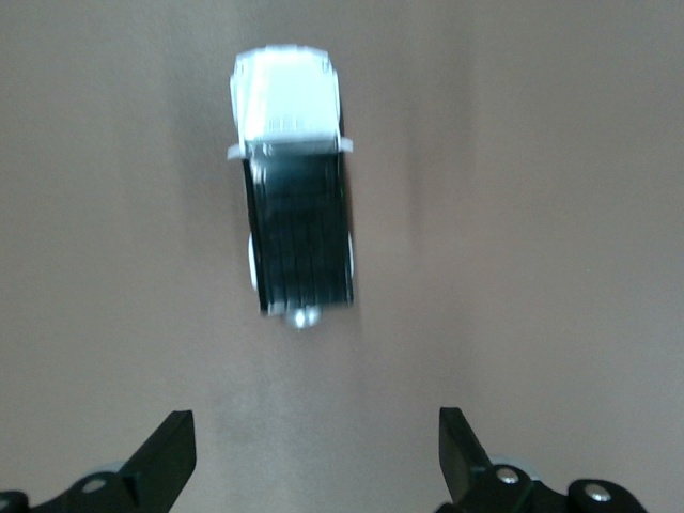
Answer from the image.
(1) Looking at this photo, what's the depth of the surface at <341, 200> in centimetres?
Solution: around 20.6 cm
(2) how much behind the surface at <255, 237> is the surface at <432, 140>
(in centimetres)
Solution: around 3.3 cm
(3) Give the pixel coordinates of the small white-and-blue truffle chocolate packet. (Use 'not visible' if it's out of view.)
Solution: not visible
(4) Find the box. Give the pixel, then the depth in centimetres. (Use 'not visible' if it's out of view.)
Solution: not visible
